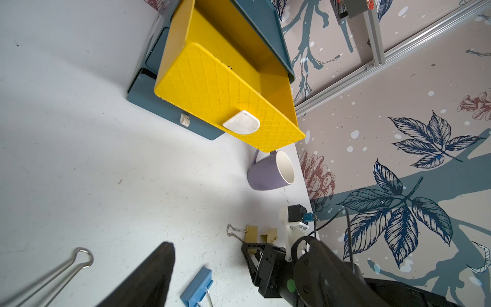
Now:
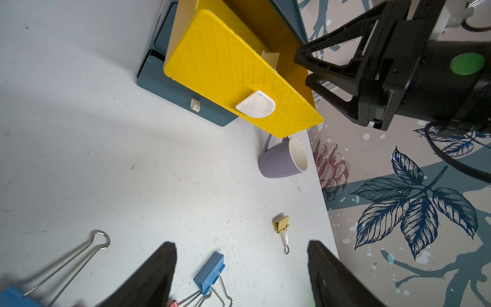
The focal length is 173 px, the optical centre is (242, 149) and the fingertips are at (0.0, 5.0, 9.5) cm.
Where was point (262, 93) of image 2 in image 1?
[247, 113]
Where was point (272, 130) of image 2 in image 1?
[259, 145]
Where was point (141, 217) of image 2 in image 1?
[126, 233]
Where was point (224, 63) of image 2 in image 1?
[212, 86]
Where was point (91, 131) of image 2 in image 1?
[78, 146]
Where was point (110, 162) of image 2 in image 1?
[96, 177]
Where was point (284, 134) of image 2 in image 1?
[270, 148]
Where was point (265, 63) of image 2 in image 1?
[249, 86]
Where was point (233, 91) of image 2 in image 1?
[220, 110]
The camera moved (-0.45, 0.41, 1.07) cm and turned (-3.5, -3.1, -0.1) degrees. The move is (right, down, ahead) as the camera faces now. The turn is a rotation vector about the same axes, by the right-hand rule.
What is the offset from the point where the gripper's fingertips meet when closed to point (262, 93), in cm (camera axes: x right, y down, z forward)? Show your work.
Match in image 1: (247, 113)
Lens distortion: small
With the camera's turn undone = (247, 113) rotated by (3.5, 3.1, 0.1) degrees = (257, 102)
Shift in y = 102 - 93 = 9 px, too small to triangulate
Depth by eye ≈ 16.6 cm
Right of the camera ≈ 2.0 cm
Down from the camera ≈ -5.1 cm
From the fingertips = (right, down, depth) - fingertips = (2.0, -5.1, 16.6) - (0.0, 5.0, 9.5) = (2.0, -10.1, 7.1) cm
Would the fingertips close on that exact spot? no
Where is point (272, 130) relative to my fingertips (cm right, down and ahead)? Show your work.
Match in image 1: (259, 145)
Lens distortion: small
With the camera's turn undone = (259, 145) rotated by (3.5, 3.1, 0.1) degrees = (269, 134)
Shift in y = 134 - 130 = 4 px, too small to triangulate
Depth by eye ≈ 24.4 cm
Right of the camera ≈ 4.3 cm
Down from the camera ≈ -2.5 cm
From the fingertips = (right, down, depth) - fingertips = (4.3, -2.5, 24.4) - (0.0, 5.0, 9.5) = (4.3, -7.5, 14.9) cm
Would the fingertips close on that exact spot? no
